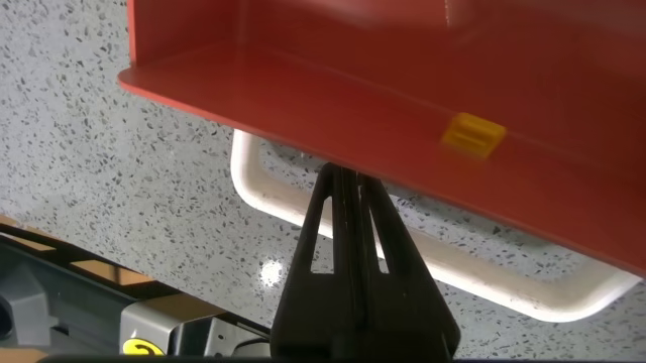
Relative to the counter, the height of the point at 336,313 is 9.3 centimetres.
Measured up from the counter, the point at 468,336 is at 0.0 centimetres.
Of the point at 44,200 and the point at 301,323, the point at 301,323 is higher.
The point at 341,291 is 8.7 centimetres above the counter.
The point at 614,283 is 3.4 centimetres above the counter.
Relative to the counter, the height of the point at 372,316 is 9.2 centimetres.
